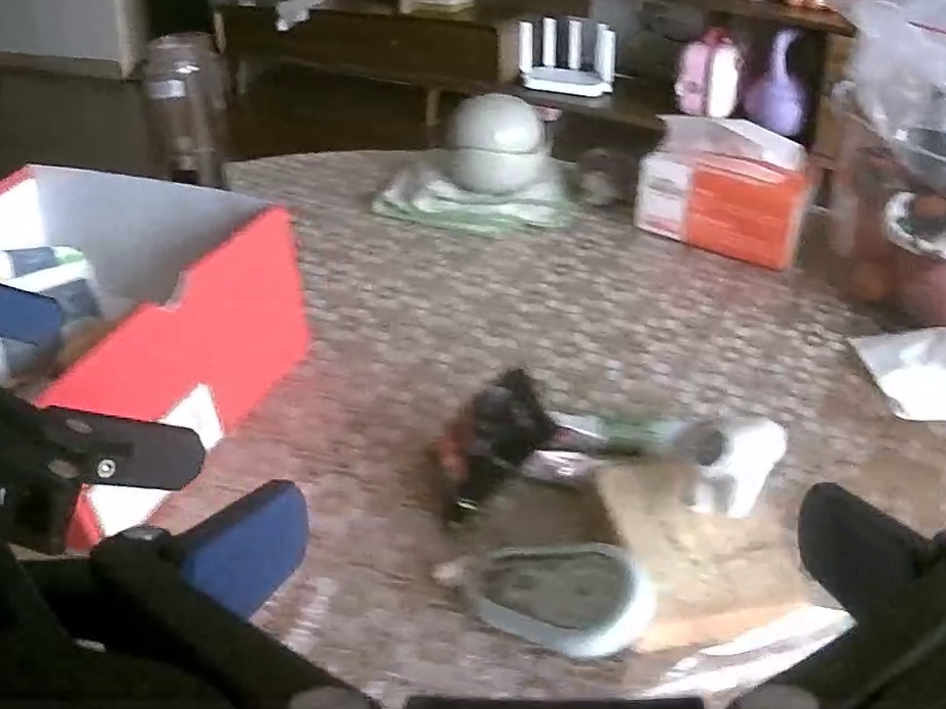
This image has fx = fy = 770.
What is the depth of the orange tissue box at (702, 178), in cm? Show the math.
Actual size ~ 13.7 cm
Edges: (641, 161), (807, 208)
Apparent size = sqrt((807 - 641)**2 + (208 - 161)**2) = 173 px
Distance = focal length * actual size / apparent size = 770 * 13.7 / 173 = 61.0 cm
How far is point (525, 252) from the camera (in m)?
0.600
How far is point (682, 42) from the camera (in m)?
2.010
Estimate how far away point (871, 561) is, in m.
0.099
